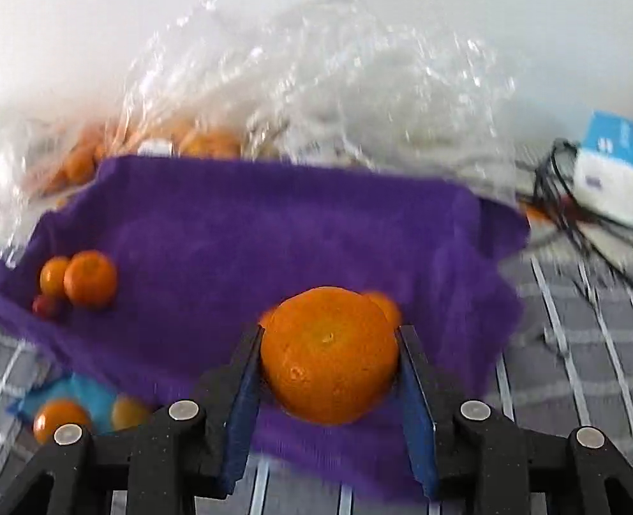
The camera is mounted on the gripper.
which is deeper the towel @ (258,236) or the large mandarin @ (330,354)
The towel.
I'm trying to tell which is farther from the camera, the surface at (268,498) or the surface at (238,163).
The surface at (238,163).
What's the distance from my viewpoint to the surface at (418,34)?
About 29.8 cm.
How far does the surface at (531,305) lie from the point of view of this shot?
About 22.9 cm.
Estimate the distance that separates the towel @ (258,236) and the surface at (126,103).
About 25.7 cm.
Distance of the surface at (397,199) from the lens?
About 29.5 cm.
